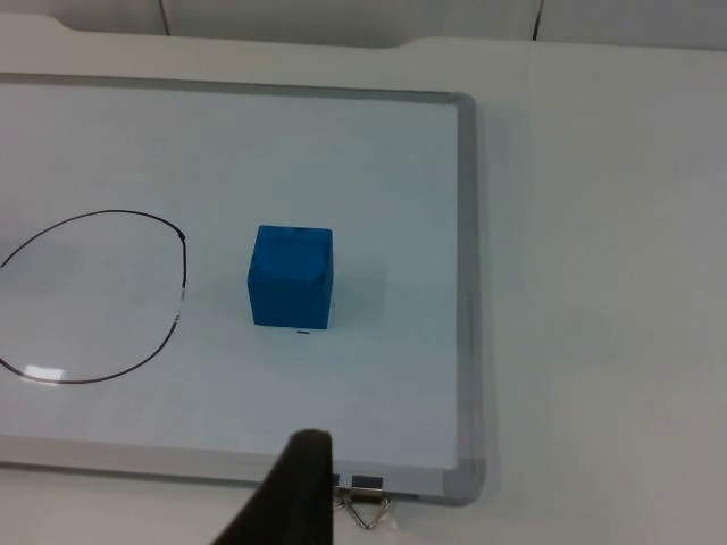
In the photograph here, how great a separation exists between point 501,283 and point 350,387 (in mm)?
139

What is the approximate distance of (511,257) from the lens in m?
0.512

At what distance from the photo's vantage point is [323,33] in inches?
29.30

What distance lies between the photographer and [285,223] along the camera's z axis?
53.1cm

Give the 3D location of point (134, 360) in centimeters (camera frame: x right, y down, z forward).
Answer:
(-14.9, 4.5, 45.4)

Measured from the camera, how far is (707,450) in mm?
412

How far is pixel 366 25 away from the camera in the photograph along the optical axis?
0.733 m

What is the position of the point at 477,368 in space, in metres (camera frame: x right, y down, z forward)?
(0.075, 0.049, 0.447)

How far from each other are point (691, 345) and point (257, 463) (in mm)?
290

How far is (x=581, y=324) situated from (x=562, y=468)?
0.110 meters

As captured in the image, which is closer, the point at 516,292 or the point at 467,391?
the point at 467,391

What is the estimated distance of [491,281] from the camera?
497 mm

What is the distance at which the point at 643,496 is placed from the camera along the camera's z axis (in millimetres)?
395

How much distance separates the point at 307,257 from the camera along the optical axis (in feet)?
1.446

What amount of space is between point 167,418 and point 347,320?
5.16 inches

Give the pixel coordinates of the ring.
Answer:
(94,295)

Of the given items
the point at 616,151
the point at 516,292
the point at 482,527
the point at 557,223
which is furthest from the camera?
the point at 616,151

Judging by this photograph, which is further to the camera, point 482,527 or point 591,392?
point 591,392
